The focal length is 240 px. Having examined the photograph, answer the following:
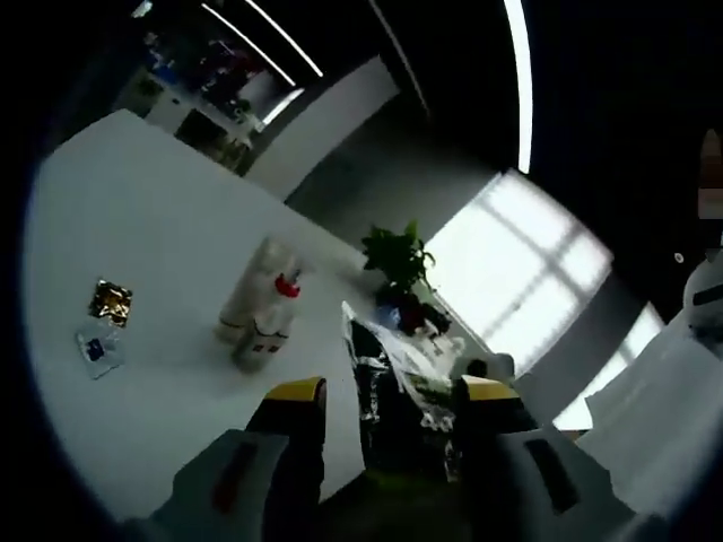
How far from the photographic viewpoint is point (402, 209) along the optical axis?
8.923 ft

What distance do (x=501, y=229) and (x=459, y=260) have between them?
22.69 inches

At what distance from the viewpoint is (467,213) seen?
2469 mm

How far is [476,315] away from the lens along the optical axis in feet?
7.26

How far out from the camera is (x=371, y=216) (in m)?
2.84

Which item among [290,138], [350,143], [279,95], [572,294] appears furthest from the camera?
[279,95]

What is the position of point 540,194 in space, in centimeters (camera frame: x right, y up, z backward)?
(177.3, 94.3, -217.6)

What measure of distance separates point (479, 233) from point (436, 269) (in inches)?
24.00

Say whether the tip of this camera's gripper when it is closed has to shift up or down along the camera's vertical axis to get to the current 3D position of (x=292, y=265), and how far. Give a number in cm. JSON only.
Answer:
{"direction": "up", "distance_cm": 6.7}

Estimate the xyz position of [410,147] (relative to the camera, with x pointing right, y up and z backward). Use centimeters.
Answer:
(35.5, 176.7, -288.6)

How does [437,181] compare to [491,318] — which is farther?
[437,181]

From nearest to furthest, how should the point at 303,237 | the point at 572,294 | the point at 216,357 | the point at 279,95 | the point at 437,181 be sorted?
the point at 216,357, the point at 303,237, the point at 572,294, the point at 437,181, the point at 279,95

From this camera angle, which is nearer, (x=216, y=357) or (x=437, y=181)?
(x=216, y=357)

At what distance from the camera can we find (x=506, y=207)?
2316 millimetres

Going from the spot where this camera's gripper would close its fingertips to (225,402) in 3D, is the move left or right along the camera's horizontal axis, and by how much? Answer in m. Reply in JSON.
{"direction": "left", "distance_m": 0.196}

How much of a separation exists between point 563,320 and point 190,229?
2.66 meters

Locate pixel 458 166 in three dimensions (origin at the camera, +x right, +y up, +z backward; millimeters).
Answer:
(898, 1357, -2597)

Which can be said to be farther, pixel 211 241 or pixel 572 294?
pixel 572 294

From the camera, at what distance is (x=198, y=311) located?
0.929 feet

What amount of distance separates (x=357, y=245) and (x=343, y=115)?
1612 mm

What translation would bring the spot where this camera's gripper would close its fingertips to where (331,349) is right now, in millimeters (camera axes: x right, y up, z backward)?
(-118, -114, -398)

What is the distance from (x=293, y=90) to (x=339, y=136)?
3290 millimetres

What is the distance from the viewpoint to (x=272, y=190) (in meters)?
2.53

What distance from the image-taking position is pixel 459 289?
2333mm

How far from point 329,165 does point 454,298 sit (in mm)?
2599

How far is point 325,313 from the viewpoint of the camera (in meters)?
0.64

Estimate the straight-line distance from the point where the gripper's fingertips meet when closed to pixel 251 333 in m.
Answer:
0.23
